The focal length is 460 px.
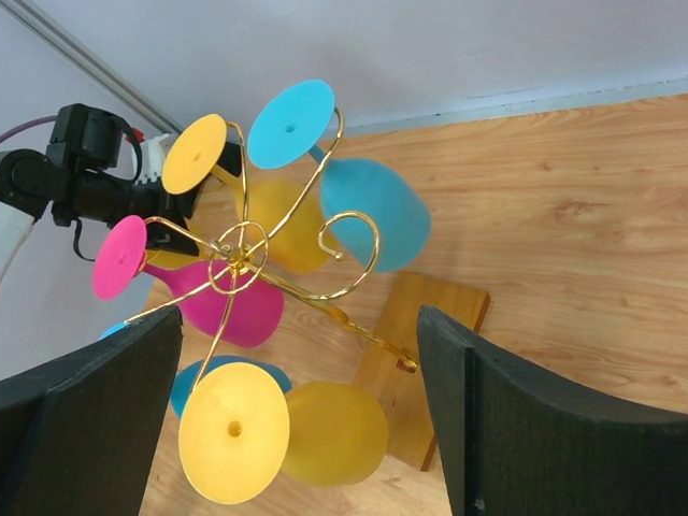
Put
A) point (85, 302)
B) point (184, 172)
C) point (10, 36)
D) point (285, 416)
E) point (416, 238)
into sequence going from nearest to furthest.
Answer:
point (285, 416), point (184, 172), point (416, 238), point (10, 36), point (85, 302)

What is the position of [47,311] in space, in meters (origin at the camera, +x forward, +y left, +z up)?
(0.800, 0.536, -0.096)

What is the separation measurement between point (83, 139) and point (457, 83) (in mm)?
502

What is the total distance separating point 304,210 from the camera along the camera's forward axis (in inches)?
17.50

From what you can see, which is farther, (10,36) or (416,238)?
(10,36)

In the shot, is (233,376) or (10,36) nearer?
(233,376)

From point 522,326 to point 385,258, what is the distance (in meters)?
0.219

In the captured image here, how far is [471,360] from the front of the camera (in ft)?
0.328

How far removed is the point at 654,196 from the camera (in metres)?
0.517

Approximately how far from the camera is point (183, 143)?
390 mm

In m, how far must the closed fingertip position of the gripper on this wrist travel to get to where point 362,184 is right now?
0.233

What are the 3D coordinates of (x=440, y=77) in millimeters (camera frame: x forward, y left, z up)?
(671, -138, 259)

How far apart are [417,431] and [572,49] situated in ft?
1.608

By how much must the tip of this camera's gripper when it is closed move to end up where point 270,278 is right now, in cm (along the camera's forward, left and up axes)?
(18.9, 3.9, 0.3)

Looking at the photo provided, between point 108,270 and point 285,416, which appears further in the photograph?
point 108,270

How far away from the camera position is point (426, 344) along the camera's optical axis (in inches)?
5.51

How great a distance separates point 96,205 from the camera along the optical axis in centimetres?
52.1

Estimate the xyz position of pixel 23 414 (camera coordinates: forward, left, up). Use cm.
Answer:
(6.7, 4.9, -2.4)

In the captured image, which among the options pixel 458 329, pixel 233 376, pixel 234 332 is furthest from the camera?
pixel 234 332

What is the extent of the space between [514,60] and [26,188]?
600 mm

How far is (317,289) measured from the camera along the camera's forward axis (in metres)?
0.696

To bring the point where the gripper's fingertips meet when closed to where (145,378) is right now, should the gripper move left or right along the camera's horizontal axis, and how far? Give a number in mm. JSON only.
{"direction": "left", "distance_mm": 36}

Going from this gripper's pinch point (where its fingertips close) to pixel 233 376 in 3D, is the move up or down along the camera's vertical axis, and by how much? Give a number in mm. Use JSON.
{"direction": "down", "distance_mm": 51}

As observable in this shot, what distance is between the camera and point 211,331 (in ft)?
1.459

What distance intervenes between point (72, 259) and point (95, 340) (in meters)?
0.165

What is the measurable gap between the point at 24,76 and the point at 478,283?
0.803m

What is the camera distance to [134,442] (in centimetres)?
10.8
